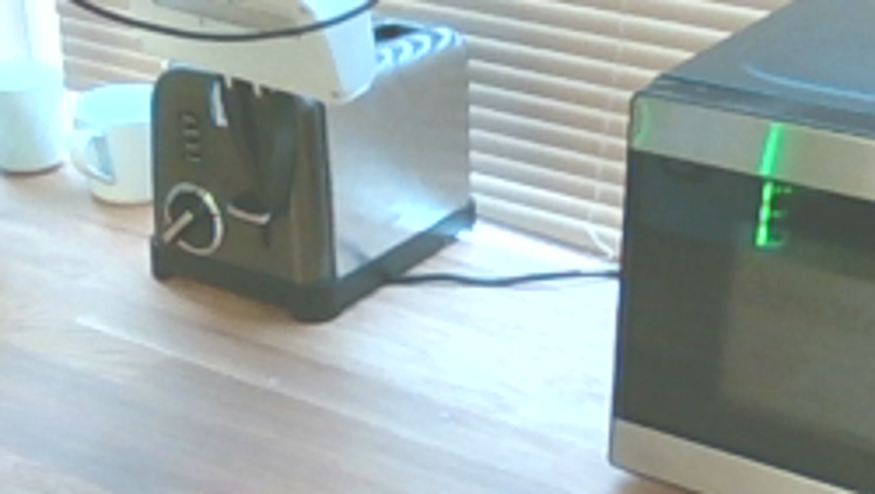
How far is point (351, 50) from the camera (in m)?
0.843
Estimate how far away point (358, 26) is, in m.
0.843
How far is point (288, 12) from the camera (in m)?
0.850
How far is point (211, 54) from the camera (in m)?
0.918
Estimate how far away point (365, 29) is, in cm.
84.8
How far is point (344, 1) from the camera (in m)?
0.833
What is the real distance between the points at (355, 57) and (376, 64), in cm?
1.9
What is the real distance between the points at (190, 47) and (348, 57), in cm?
14.6
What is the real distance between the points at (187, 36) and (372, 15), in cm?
15.1
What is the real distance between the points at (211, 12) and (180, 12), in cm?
3.3
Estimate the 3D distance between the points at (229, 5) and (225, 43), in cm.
2.7
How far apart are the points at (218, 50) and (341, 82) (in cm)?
11.5
